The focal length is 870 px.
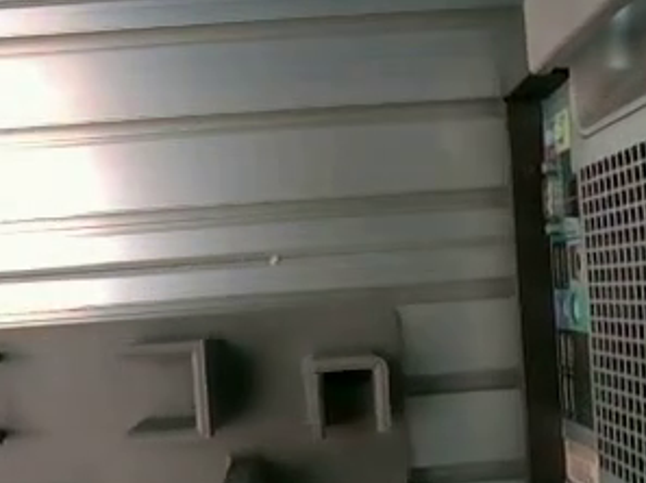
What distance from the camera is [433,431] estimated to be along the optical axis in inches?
14.58

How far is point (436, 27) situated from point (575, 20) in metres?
0.11

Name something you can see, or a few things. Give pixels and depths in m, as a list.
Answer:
- grey holder plate (290, 468): 0.363 m
- ribbed metal counter (138, 140): 0.375 m

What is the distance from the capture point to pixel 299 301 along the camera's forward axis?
37.3cm

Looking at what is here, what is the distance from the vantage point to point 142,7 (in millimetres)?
378

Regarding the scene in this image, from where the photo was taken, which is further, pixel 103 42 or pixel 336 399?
pixel 103 42

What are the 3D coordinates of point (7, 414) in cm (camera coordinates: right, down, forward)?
(-13.3, 7.3, 36.1)

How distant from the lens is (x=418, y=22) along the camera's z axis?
1.246ft

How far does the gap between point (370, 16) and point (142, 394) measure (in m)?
0.19

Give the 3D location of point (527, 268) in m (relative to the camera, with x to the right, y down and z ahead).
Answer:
(0.085, 0.012, 0.357)

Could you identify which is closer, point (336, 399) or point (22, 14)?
point (336, 399)

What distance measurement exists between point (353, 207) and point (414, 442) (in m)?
0.10

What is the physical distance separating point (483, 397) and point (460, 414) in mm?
13

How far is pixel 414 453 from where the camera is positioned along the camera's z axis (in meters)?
0.37

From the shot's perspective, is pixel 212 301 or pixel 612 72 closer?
pixel 612 72

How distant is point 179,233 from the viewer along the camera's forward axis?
0.37m

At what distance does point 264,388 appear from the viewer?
0.36m

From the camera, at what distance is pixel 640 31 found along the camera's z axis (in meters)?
0.25
